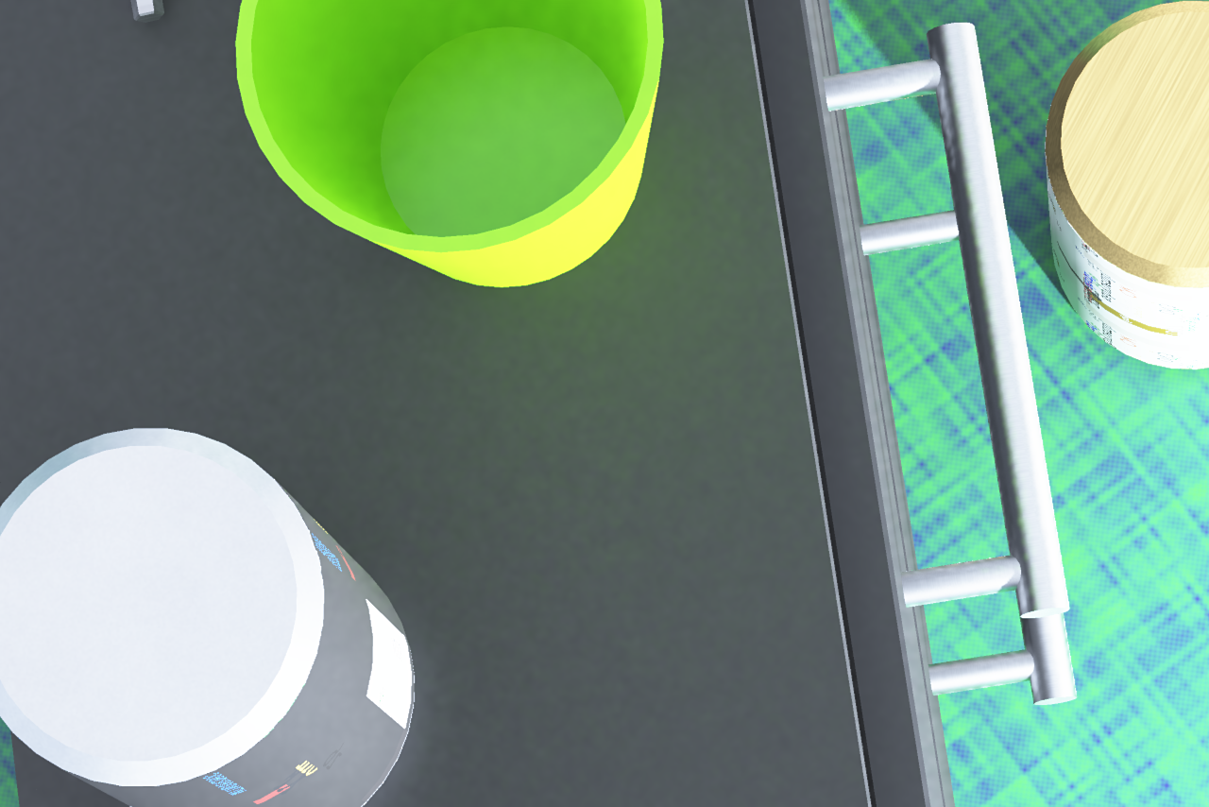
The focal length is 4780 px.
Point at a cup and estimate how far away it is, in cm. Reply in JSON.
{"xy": [458, 122], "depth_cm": 100.0}
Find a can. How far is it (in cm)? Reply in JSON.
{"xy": [194, 632], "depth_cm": 86.4}
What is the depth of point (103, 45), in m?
1.016
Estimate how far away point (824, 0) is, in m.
1.239
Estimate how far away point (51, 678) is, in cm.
86.5
